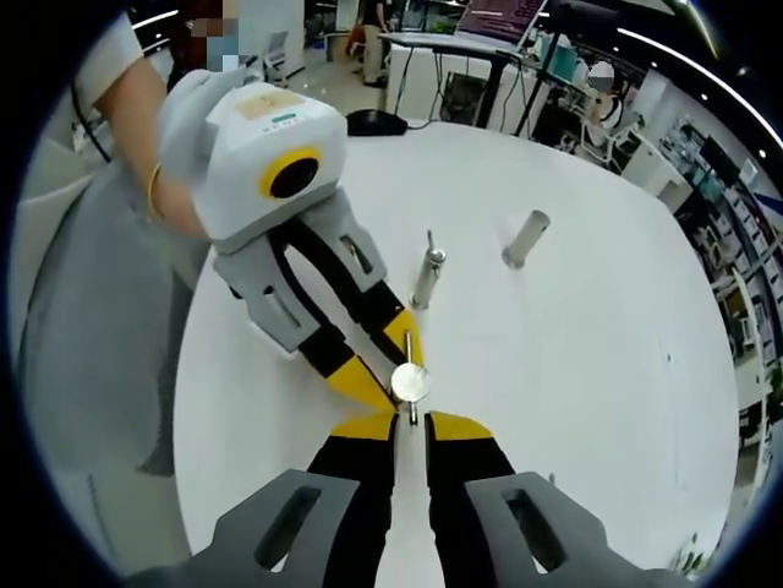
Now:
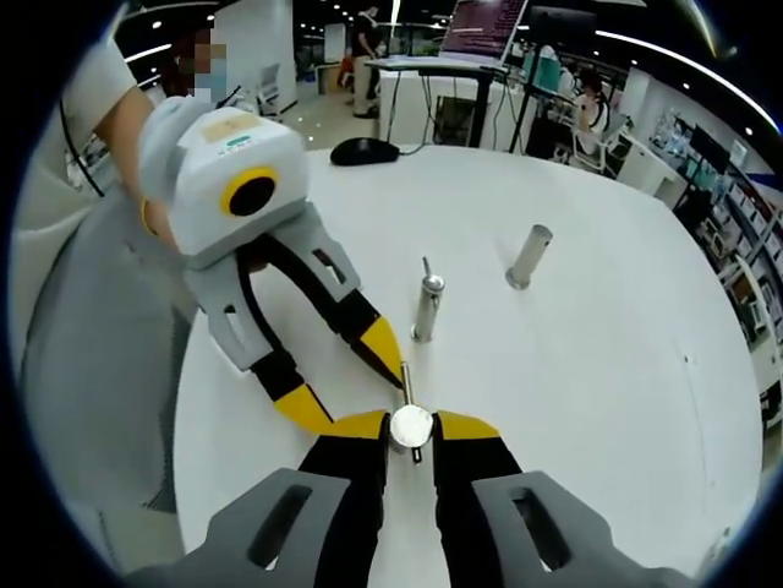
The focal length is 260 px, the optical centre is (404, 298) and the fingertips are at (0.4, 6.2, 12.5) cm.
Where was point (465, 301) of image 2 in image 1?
[463, 275]
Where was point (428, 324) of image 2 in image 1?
[427, 292]
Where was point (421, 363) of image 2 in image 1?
[418, 329]
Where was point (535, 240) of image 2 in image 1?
[533, 224]
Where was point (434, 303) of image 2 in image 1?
[435, 273]
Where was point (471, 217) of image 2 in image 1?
[474, 196]
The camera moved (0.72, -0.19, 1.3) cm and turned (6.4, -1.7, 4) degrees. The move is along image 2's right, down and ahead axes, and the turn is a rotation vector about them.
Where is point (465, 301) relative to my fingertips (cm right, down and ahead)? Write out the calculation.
Match in image 1: (463, 275)
Lens distortion: small
Without the rotation = (463, 275) rotated by (-6.4, 1.7, -4) degrees = (470, 300)
Disparity in x = 470 - 465 = 5 px, too small to triangulate
Depth ≈ 22.4 cm
Right of the camera ≈ 5.4 cm
Down from the camera ≈ 0.3 cm
From the fingertips = (right, down, depth) - fingertips = (5.4, 0.3, 22.4) - (0.4, 6.2, 12.5) = (5.0, -5.9, 9.9) cm
Would the fingertips close on that exact spot? no
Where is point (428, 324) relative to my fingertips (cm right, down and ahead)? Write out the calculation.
Match in image 1: (427, 292)
Lens distortion: small
Without the rotation = (427, 292) rotated by (-6.4, 1.7, -4) degrees = (435, 319)
Disparity in x = 435 - 428 = 7 px, too small to triangulate
Depth ≈ 18.0 cm
Right of the camera = (x - centre x) * depth / focal length = (428 - 404) * 18.0 / 260 = 1.7 cm
Down from the camera = (y - centre y) * depth / focal length = (324 - 298) * 18.0 / 260 = 1.8 cm
From the fingertips = (right, down, depth) - fingertips = (1.7, 1.8, 18.0) - (0.4, 6.2, 12.5) = (1.3, -4.4, 5.5) cm
Would the fingertips close on that exact spot? no
